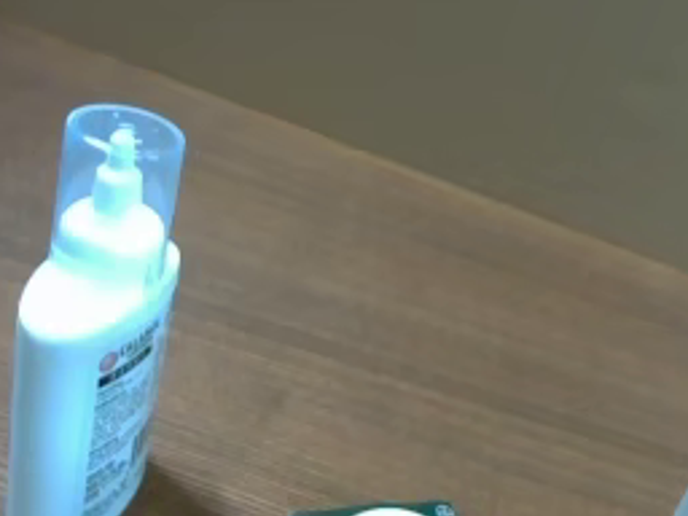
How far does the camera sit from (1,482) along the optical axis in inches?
12.28

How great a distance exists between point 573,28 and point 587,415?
0.265m

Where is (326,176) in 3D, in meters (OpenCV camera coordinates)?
(-0.008, -0.053, 0.583)

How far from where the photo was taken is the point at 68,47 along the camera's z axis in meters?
0.653

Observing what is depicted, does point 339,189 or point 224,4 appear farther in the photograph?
point 224,4

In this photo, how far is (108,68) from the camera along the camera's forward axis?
0.639 metres

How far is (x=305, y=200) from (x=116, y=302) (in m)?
0.303

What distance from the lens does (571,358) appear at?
1.525 ft

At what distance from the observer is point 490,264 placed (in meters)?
0.535

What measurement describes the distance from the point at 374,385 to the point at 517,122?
263 mm

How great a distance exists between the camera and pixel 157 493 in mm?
322

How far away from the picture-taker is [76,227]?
24.2 centimetres

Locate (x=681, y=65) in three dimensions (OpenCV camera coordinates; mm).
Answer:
(220, -126, 545)

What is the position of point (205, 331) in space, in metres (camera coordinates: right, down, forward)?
(-0.060, 0.034, 0.410)

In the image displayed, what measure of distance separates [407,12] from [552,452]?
320 mm

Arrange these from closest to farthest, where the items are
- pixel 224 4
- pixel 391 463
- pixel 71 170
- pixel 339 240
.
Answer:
pixel 71 170 → pixel 391 463 → pixel 339 240 → pixel 224 4

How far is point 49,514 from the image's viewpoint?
274 mm

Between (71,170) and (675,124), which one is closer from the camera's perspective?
(71,170)

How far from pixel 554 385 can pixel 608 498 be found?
3.17 inches

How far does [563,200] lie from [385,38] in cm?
16.5

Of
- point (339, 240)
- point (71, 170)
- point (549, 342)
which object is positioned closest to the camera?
point (71, 170)

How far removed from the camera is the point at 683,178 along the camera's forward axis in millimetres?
575

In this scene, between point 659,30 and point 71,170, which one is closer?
point 71,170
